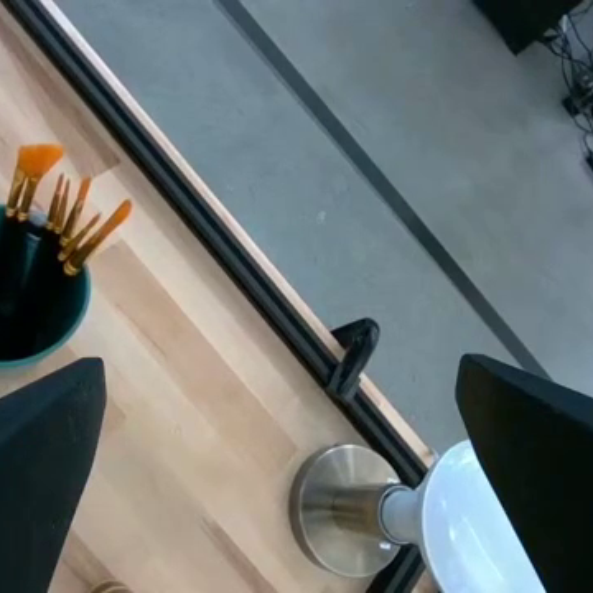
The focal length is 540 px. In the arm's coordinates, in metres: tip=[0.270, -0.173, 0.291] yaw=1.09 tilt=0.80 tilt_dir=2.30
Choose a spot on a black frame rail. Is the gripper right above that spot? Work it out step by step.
Black frame rail: at (336, 373)
Where the gripper would land: (108, 468)
Gap right in the picture ~ 0.181 m
Gap up in the picture ~ 0.082 m
Picture right, in the arm's axes = (cos(yaw), sin(yaw)) = (cos(1.09), sin(1.09)) = (0.462, 0.887)
Picture up, in the arm's axes = (-sin(yaw), cos(yaw)) = (-0.887, 0.462)
Move = gap right * picture right + gap up * picture up = 0.181 * (0.462, 0.887) + 0.082 * (-0.887, 0.462) = (0.011, 0.198) m
Target = tip + move = (0.270, -0.173) + (0.011, 0.198) = (0.281, 0.025) m
Distance to move = sqrt(0.011**2 + 0.198**2) = 0.198 m
Lined up (within 0.02 m)? 0.198 >= 0.02, so no
